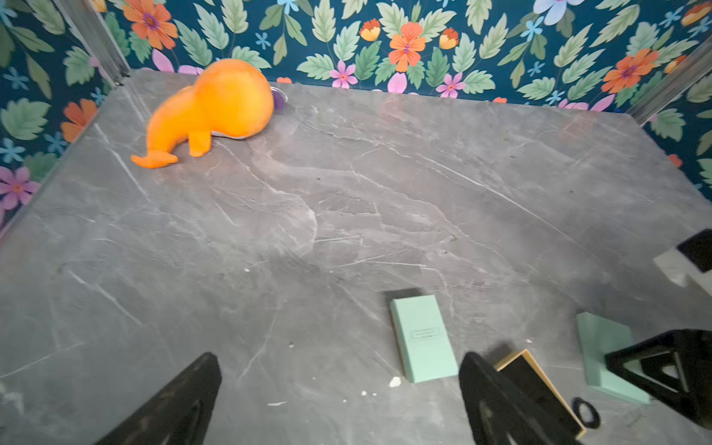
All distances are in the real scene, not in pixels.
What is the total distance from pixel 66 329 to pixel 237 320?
173 millimetres

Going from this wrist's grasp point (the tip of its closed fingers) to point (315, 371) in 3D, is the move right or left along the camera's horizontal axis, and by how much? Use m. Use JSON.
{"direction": "left", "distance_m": 0.031}

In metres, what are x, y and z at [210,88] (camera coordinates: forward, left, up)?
(0.362, 0.193, 0.183)

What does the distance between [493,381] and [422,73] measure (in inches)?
22.39

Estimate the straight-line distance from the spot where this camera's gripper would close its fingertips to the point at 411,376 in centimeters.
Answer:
19.7

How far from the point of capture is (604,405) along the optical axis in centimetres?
27.8

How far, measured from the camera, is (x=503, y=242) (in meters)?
0.373

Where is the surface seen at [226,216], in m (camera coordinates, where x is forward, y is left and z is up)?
(0.352, 0.165, 0.009)

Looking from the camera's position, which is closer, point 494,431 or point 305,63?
point 494,431

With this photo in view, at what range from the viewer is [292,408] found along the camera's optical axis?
0.251m

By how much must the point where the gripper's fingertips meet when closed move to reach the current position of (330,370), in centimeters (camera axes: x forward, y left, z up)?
(17.5, 1.5, -9.8)

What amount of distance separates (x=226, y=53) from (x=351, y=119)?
0.283m

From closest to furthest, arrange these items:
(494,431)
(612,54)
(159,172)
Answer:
(494,431) < (159,172) < (612,54)

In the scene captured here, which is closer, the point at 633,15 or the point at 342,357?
the point at 342,357

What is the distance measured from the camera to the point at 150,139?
37.7 centimetres

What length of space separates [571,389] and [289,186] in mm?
425

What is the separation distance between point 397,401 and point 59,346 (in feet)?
1.157

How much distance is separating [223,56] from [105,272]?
1.408 ft

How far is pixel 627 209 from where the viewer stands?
0.434 meters

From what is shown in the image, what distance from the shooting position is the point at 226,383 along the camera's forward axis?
10.07 inches

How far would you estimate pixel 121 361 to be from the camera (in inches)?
10.09

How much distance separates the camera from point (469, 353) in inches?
3.82

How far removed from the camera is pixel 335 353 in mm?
279

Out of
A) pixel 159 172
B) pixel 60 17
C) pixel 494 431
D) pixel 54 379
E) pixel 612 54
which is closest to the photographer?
pixel 494 431

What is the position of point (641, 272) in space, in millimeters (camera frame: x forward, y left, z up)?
(371, -440, -67)

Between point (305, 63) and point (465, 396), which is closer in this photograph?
point (465, 396)

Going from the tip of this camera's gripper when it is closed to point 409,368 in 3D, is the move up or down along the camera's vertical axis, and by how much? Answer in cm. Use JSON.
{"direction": "down", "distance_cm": 9.0}
